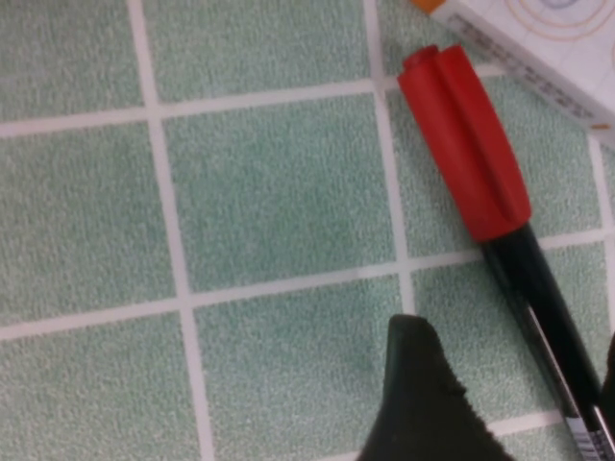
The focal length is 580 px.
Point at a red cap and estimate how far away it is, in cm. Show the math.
Location: (447, 98)
Endpoints: (423, 48), (510, 231)
Apparent size = sqrt((510 - 423)^2 + (231 - 48)^2) = 203 px
Actual size ≈ 3.9 cm
Distance from the camera = focal length * actual size / apparent size = 580 * 3.9 / 203 = 11.1 cm
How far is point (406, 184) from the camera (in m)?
0.117
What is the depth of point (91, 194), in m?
0.108
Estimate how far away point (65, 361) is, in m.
0.109
